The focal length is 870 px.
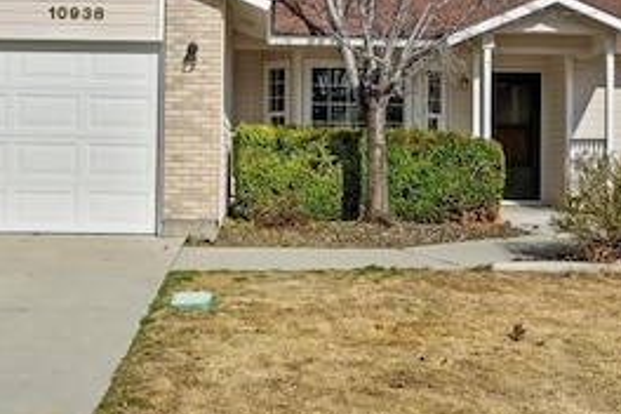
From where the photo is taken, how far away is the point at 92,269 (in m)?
9.04

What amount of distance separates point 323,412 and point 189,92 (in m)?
6.84

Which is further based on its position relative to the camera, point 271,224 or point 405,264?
point 271,224

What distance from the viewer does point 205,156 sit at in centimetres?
1121

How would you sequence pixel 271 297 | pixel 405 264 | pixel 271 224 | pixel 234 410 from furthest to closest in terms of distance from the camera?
pixel 271 224
pixel 405 264
pixel 271 297
pixel 234 410

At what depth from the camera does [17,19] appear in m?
11.0

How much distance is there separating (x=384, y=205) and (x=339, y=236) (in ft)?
4.07

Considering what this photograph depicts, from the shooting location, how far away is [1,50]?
1112 centimetres

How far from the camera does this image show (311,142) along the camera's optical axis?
12443 millimetres

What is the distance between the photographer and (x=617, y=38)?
1446 centimetres

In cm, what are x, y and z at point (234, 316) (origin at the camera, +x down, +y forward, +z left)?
(88, 717, 63)

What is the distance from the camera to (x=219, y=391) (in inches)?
211

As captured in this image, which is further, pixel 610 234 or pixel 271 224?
pixel 271 224

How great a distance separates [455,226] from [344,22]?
11.7ft

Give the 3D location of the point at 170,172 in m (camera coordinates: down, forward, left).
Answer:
(-0.45, 11.19, 1.81)

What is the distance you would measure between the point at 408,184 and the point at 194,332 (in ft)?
21.6

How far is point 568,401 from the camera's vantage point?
5310 millimetres

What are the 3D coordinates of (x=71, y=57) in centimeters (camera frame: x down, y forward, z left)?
(-196, 1119, 312)

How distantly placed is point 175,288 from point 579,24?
9.12m

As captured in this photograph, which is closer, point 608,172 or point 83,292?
point 83,292

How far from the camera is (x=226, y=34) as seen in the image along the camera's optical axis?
41.5ft

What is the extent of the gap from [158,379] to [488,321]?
285cm

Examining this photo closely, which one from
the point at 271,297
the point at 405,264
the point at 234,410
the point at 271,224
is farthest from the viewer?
the point at 271,224
